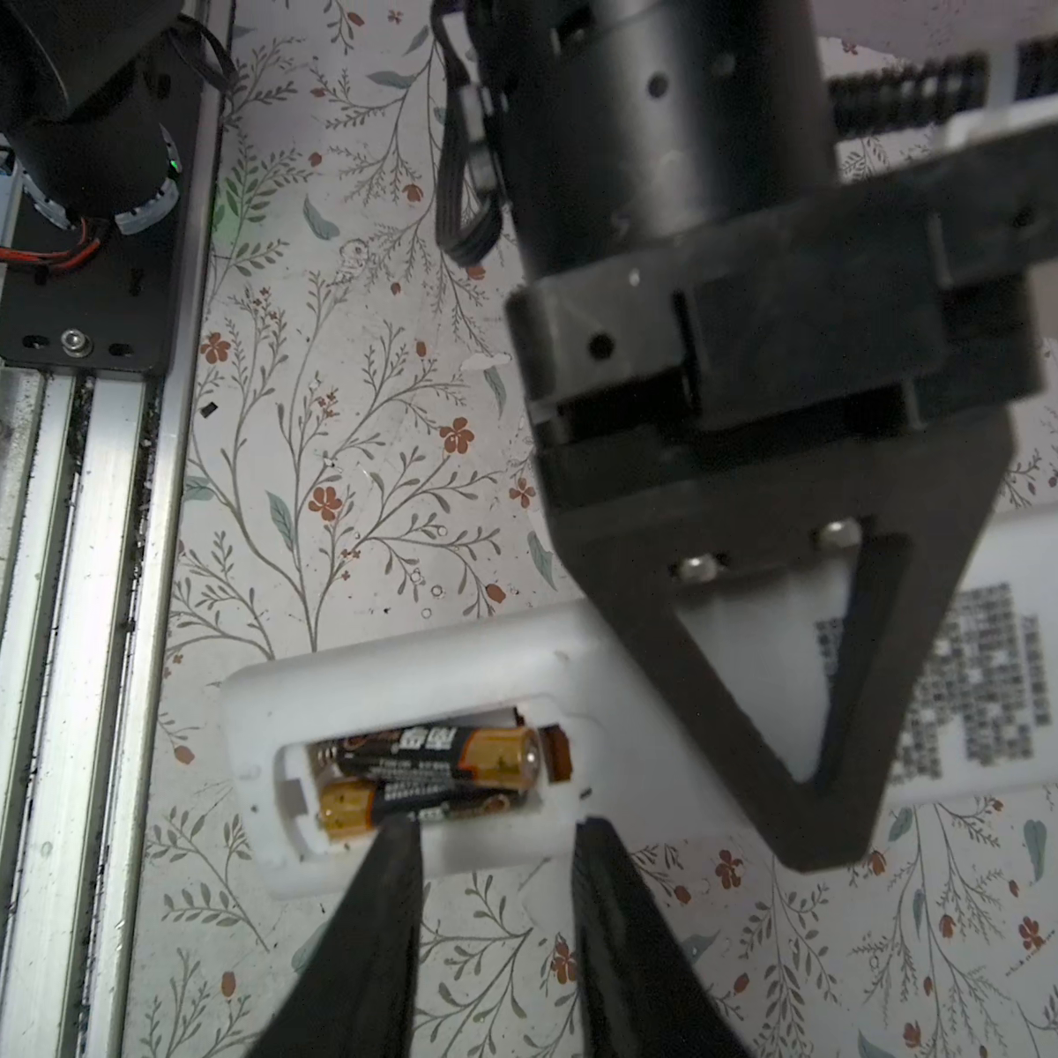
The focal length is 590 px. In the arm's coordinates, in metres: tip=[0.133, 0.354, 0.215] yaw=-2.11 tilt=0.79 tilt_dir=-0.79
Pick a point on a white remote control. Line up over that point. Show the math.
White remote control: pixel (391, 673)
Spot straight below the gripper: (459, 820)
Offset right in the picture ~ -0.015 m
Offset up in the picture ~ 0.027 m
Picture right, in the arm's axes = (cos(yaw), sin(yaw)) = (cos(-2.11), sin(-2.11)) = (-0.513, -0.858)
Picture up, in the arm's axes = (-sin(yaw), cos(yaw)) = (0.858, -0.513)
Move = offset right * picture right + offset up * picture up = -0.015 * (-0.513, -0.858) + 0.027 * (0.858, -0.513) = (0.031, -0.001) m
Goal = tip + move = (0.133, 0.354) + (0.031, -0.001) = (0.164, 0.353) m
Distance to move = sqrt(0.031**2 + (-0.001)**2) = 0.031 m
Lined up before moving (within 0.02 m)? 0.031 >= 0.02, so no
